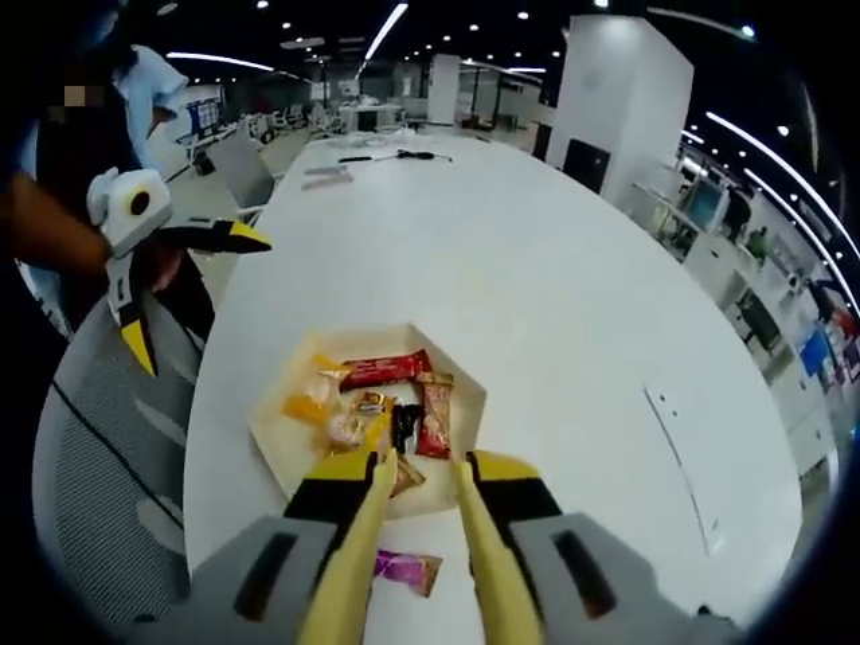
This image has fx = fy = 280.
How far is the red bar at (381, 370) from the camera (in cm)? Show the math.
Real size ≈ 8.3 cm
Edges: (348, 375), (429, 363)
Size in the image = √((429 − 348)² + (375 − 363)²) = 82 px
Depth = focal length × real size ÷ size in the image = 280 × 8.3 ÷ 82 = 28.3 cm
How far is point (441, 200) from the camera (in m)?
0.621
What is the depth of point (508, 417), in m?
0.271
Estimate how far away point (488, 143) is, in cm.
133.5
